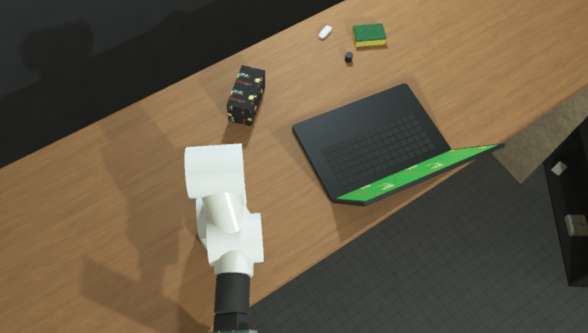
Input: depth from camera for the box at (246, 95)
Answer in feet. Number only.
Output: 4.2
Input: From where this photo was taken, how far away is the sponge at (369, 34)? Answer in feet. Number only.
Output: 4.8
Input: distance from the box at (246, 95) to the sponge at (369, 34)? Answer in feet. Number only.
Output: 1.4
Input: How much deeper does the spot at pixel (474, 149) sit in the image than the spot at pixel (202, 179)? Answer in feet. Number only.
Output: 0.8
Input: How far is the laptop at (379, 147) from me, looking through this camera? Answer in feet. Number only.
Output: 4.3
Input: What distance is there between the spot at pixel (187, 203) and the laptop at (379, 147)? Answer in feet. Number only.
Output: 1.6
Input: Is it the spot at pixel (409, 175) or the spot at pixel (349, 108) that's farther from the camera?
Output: spot at pixel (349, 108)
